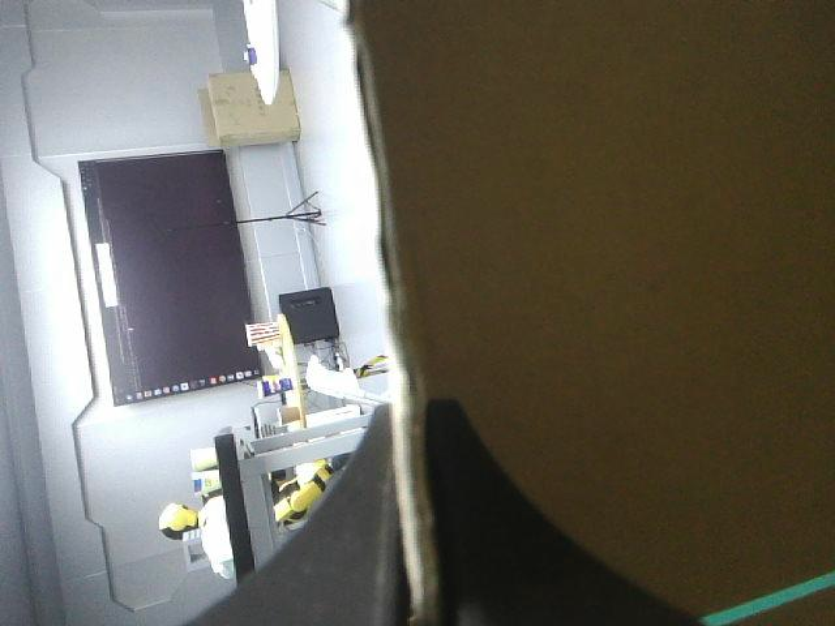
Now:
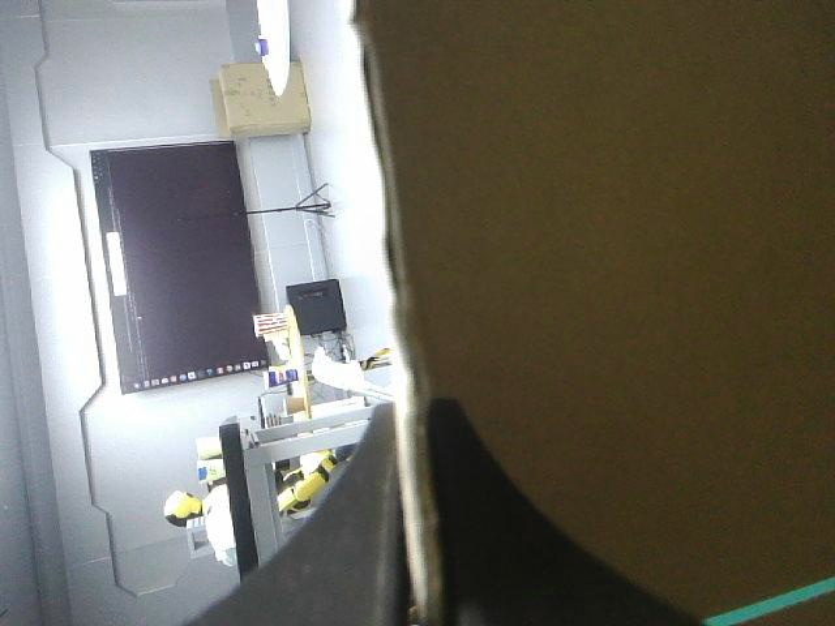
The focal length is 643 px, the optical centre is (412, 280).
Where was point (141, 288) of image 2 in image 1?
[132, 299]
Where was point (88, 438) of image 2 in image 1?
[81, 452]
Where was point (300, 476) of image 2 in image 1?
[296, 486]
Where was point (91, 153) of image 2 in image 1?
[80, 163]
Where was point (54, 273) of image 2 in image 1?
[44, 286]
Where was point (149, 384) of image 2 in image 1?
[142, 395]
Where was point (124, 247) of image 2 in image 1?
[114, 258]
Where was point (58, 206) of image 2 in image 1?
[47, 219]
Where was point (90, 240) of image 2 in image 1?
[80, 251]
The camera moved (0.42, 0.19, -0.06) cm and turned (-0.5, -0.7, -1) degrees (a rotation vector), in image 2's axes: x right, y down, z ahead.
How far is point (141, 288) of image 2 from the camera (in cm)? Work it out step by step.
Match in image 1: (132, 299)
Lens distortion: small
With the camera's turn undone = (132, 299) rotated by (0.5, 0.7, 1) degrees = (141, 289)
Disparity in y = 289 - 288 = 1 px, too small to triangulate
Depth by eye ~ 418.3 cm
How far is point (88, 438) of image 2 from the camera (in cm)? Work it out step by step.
Match in image 1: (81, 452)
Lens distortion: small
With the camera's turn undone = (81, 452) rotated by (0.5, 0.7, 1) degrees = (89, 439)
Disparity in x = 89 - 88 = 1 px, too small to triangulate
Depth by eye ~ 396.3 cm
